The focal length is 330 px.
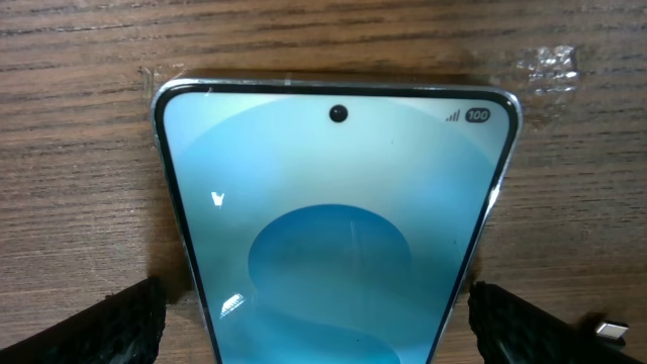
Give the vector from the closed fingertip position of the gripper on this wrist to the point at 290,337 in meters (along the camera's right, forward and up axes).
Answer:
(-0.009, 0.002, -0.012)

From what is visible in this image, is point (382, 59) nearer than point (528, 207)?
Yes

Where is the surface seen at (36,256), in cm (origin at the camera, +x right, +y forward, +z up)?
(-7.9, 8.9, -2.0)

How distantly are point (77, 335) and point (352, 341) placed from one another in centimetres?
6.9

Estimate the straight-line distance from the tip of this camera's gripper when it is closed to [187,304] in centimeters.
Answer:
4.2

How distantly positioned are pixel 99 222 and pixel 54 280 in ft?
0.095

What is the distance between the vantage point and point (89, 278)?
9.4 centimetres

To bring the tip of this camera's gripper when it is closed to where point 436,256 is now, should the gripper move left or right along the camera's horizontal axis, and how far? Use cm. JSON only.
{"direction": "right", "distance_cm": 2.9}

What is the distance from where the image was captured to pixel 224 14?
60 millimetres

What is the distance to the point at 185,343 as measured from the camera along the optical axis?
0.112m

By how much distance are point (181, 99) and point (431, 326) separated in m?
0.090

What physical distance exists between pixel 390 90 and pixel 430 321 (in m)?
0.069

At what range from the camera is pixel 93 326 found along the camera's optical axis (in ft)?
0.219

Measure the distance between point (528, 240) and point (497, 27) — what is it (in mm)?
60

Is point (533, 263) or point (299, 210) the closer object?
point (299, 210)

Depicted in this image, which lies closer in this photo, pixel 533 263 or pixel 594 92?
pixel 594 92

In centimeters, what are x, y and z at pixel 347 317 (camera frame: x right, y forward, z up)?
(0.7, 9.3, -3.9)

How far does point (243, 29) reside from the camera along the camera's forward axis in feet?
0.202

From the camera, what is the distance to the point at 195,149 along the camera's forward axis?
0.214 ft

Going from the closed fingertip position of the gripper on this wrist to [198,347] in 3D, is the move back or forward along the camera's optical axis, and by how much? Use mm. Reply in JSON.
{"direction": "forward", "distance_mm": 18}

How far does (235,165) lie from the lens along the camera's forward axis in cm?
6.7

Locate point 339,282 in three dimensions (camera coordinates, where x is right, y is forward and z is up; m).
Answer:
(0.004, 0.086, -0.026)

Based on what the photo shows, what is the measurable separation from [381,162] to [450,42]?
27 mm

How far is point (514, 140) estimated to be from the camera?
6.5 cm

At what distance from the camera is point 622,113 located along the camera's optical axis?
0.241 ft
